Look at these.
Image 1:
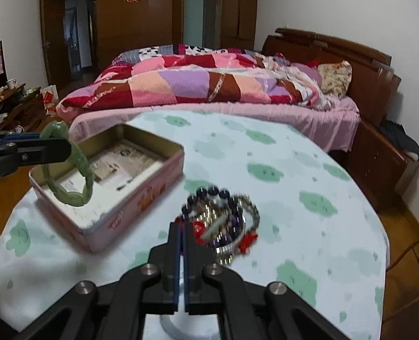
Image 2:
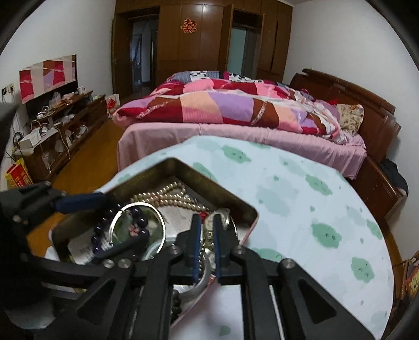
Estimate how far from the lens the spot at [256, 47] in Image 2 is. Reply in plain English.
The picture puts the spot at [256, 47] in Image 2 at a depth of 223.8 cm.
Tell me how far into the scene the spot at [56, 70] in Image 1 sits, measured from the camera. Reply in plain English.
From the lens, the spot at [56, 70] in Image 1 is about 251.1 cm away.
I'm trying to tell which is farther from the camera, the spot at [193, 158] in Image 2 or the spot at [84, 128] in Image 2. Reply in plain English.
Of the pair the spot at [193, 158] in Image 2 and the spot at [84, 128] in Image 2, the one farther out is the spot at [84, 128] in Image 2.
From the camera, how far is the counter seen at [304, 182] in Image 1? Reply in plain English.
The estimated depth of the counter seen at [304, 182] in Image 1 from the camera is 33.8 cm.
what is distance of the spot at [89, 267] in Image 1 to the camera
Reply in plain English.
The camera sees the spot at [89, 267] in Image 1 at a depth of 17.5 cm.
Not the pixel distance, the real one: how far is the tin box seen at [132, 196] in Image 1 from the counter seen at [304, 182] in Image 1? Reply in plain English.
The distance of the tin box seen at [132, 196] in Image 1 from the counter seen at [304, 182] in Image 1 is about 28.0 cm.
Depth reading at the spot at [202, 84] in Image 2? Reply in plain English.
The camera sees the spot at [202, 84] in Image 2 at a depth of 95.4 cm.
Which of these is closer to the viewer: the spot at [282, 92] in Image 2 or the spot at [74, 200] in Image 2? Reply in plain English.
Between the spot at [282, 92] in Image 2 and the spot at [74, 200] in Image 2, the one more in the foreground is the spot at [74, 200] in Image 2.
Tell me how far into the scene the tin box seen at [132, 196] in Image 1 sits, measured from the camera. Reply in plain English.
In camera coordinates, the tin box seen at [132, 196] in Image 1 has a depth of 22.4 cm.
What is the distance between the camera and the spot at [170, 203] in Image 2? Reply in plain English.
The distance between the lens and the spot at [170, 203] in Image 2 is 21.7 cm.
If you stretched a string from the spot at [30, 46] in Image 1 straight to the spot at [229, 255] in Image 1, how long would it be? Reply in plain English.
The Euclidean distance from the spot at [30, 46] in Image 1 to the spot at [229, 255] in Image 1 measures 336.3 cm.
